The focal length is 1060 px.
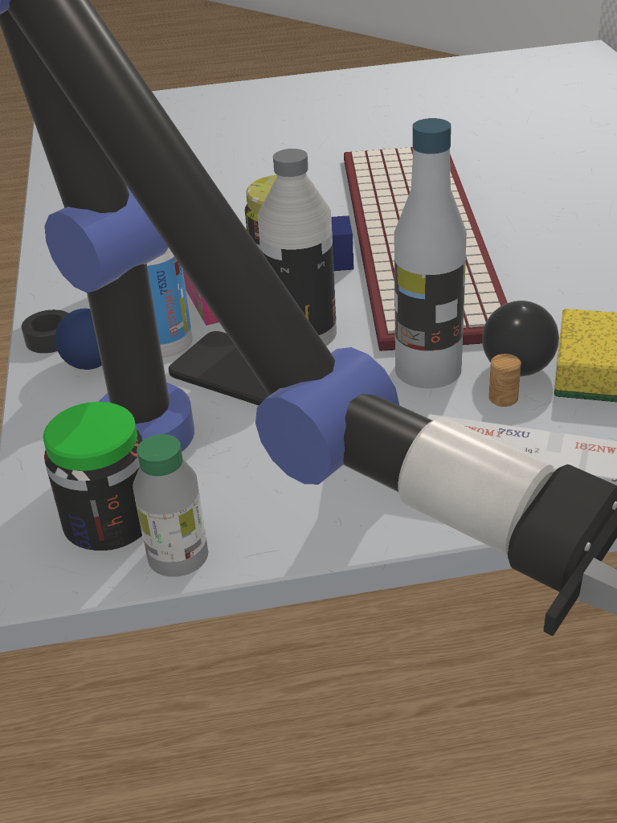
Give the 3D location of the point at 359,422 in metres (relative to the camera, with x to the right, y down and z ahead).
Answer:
(0.031, 0.007, 0.643)

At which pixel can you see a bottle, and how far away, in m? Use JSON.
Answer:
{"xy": [169, 508], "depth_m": 0.736}

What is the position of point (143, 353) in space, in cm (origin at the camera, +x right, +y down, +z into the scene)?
(-12.9, -4.6, 83.3)

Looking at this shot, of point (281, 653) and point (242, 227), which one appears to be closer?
point (242, 227)

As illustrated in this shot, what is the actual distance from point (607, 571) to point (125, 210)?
0.424 meters

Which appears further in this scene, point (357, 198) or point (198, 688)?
point (198, 688)

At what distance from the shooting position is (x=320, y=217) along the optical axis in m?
0.933

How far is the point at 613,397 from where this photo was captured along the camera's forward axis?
0.910 meters

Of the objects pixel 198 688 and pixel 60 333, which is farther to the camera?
pixel 198 688

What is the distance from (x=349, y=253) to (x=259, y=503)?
372mm

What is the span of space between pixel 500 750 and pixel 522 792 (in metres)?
0.069

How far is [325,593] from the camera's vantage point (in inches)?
30.87

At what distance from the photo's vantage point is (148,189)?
2.202 ft

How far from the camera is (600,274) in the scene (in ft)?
3.560

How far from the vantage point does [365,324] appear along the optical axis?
40.73 inches

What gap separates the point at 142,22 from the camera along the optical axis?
4.188m

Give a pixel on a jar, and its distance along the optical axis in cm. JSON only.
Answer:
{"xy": [94, 474], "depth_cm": 75.3}

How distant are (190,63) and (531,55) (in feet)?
7.819

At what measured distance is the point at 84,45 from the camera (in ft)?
2.210
